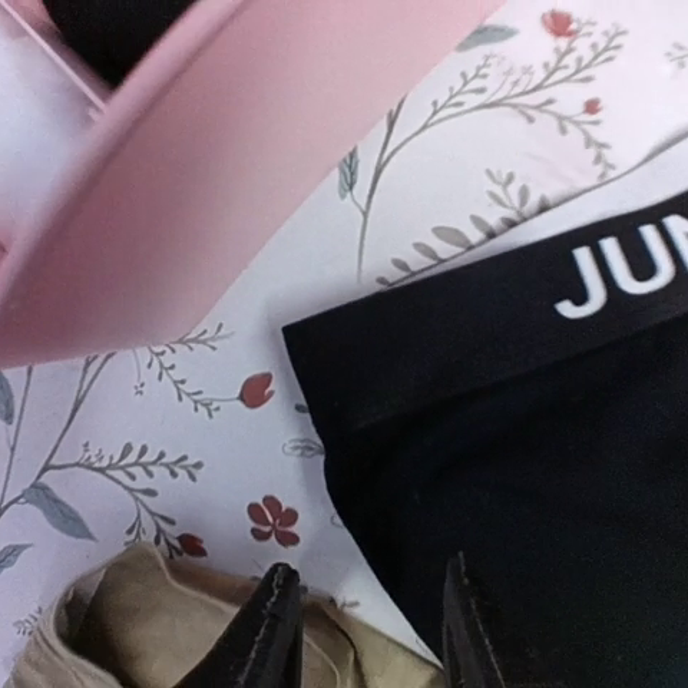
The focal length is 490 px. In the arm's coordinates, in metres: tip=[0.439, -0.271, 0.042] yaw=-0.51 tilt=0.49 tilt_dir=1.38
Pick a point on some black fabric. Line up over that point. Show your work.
Black fabric: at (591, 455)
Where the gripper would land: (392, 532)
Gap right in the image ≈ 0.052 m
Gap up in the image ≈ 0.021 m
Image right, in the arm's axes = (cos(yaw), sin(yaw)) = (cos(-0.51), sin(-0.51)) = (0.873, -0.488)
Image up, in the arm's axes = (-sin(yaw), cos(yaw)) = (0.488, 0.873)
Move = gap right × image right + gap up × image up = 0.052 × (0.873, -0.488) + 0.021 × (0.488, 0.873) = (0.056, -0.007) m
Goal = tip + move = (0.439, -0.271) + (0.056, -0.007) = (0.495, -0.278) m
Length of the move = √(0.056² + (-0.007)²) = 0.056 m
Lined up to begin with (within 0.02 m)? 0.056 ≥ 0.02, so no
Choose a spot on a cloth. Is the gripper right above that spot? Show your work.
Cloth: at (138, 622)
Where the gripper would land: (392, 532)
Gap right in the image ≈ -0.090 m
Gap up in the image ≈ -0.049 m
Image right, in the arm's axes = (cos(yaw), sin(yaw)) = (cos(-0.51), sin(-0.51)) = (0.873, -0.488)
Image up, in the arm's axes = (-sin(yaw), cos(yaw)) = (0.488, 0.873)
Move = gap right × image right + gap up × image up = -0.090 × (0.873, -0.488) + (-0.049) × (0.488, 0.873) = (-0.102, 0.001) m
Goal = tip + move = (0.439, -0.271) + (-0.102, 0.001) = (0.337, -0.270) m
Length of the move = √((-0.102)² + 0.001²) = 0.102 m
Lined up (within 0.02 m)? 0.102 ≥ 0.02, so no
